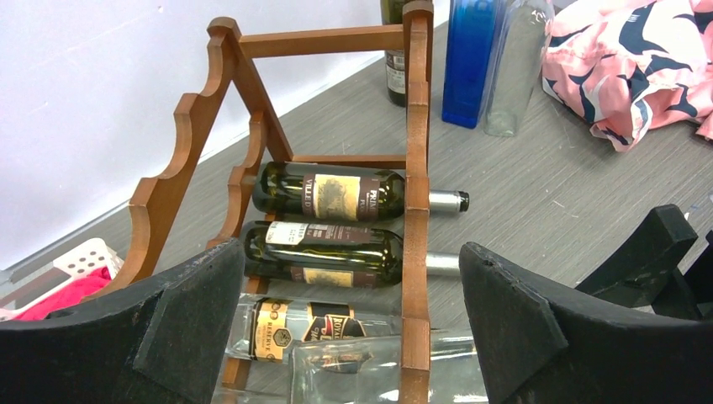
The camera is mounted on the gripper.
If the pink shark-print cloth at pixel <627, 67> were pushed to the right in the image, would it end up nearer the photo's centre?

no

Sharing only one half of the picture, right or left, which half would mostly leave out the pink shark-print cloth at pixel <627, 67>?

left

